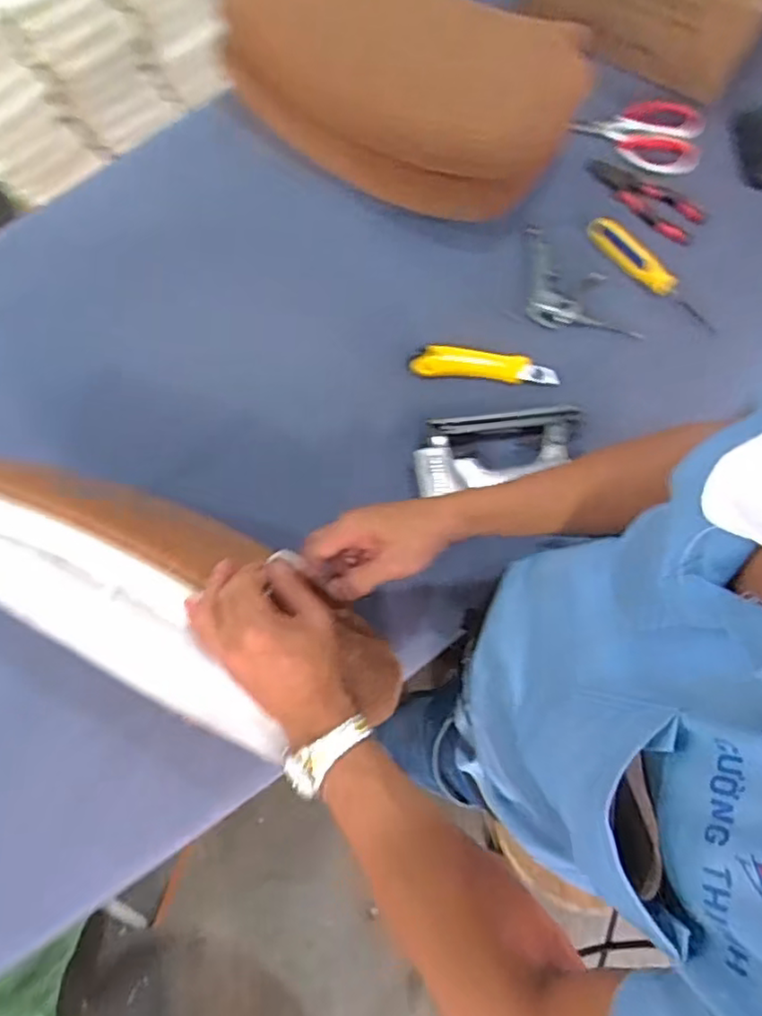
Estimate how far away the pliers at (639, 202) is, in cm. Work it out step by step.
Edges: (591, 160), (697, 227)
Real size across the view ~ 15.4 cm
Size in the image = sqrt((697 - 591)**2 + (227 - 160)**2) = 125 px
Focal length ~ 630 px
Depth = focal length * real size / size in the image = 630 * 15.4 / 125 = 77.6 cm
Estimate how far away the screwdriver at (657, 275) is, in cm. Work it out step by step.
Edges: (591, 221), (714, 331)
Real size across the view ~ 19.5 cm
Size in the image = sqrt((714 - 591)**2 + (331 - 221)**2) = 165 px
Depth = focal length * real size / size in the image = 630 * 19.5 / 165 = 74.5 cm
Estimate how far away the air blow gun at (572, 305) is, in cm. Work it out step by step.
Edges: (527, 252), (641, 335)
Real size across the view ~ 16.9 cm
Size in the image = sqrt((641 - 527)**2 + (335 - 252)**2) = 141 px
Depth = focal length * real size / size in the image = 630 * 16.9 / 141 = 75.5 cm
